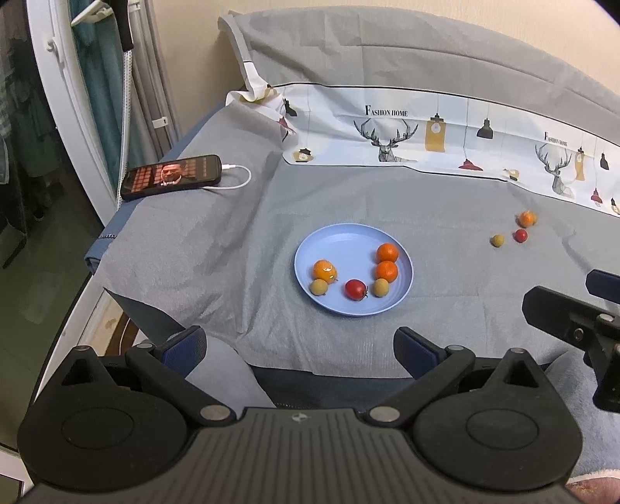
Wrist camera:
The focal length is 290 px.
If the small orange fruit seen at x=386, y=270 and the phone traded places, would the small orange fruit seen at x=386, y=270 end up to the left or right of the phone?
left
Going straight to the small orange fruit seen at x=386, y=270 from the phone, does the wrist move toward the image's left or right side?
right
